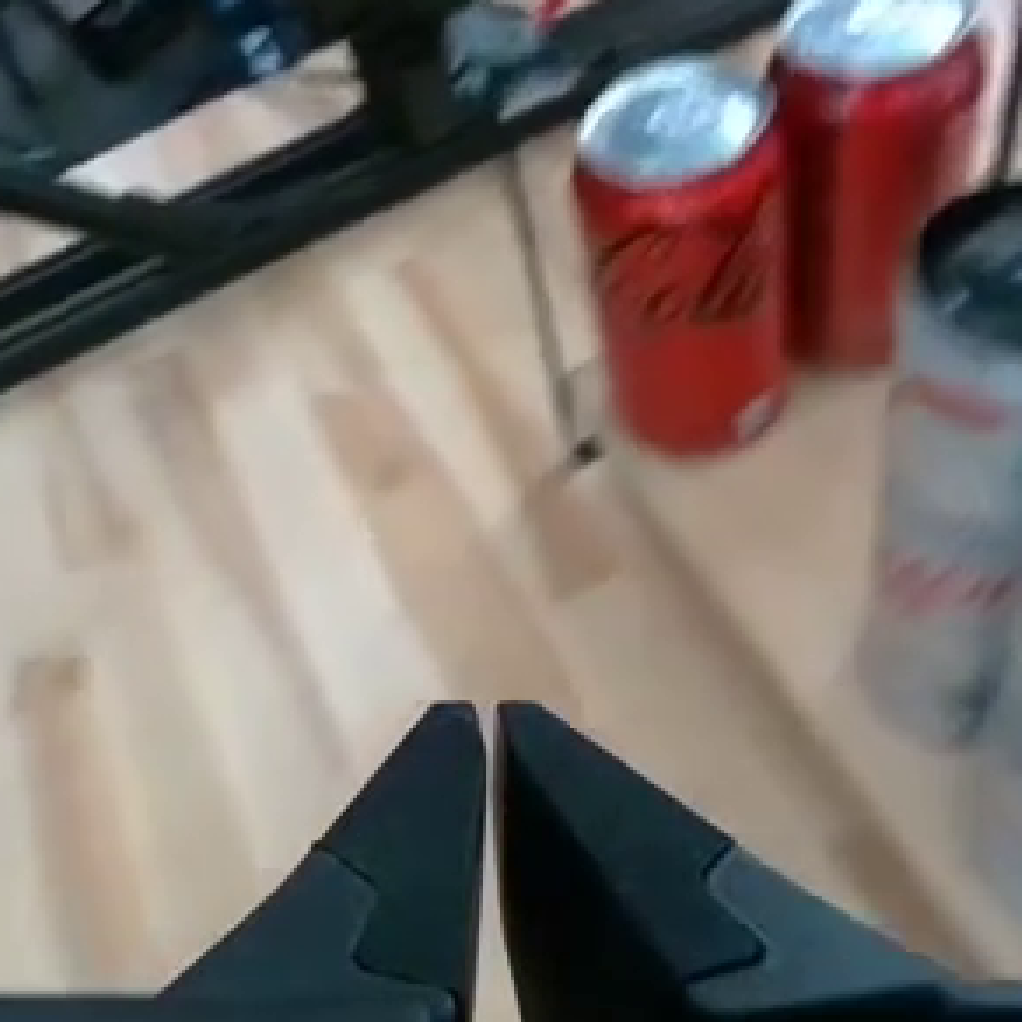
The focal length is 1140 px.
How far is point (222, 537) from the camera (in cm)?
51.7
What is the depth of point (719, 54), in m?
0.62
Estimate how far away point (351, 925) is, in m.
0.06
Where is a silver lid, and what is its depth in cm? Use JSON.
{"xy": [677, 117], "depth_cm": 32.8}
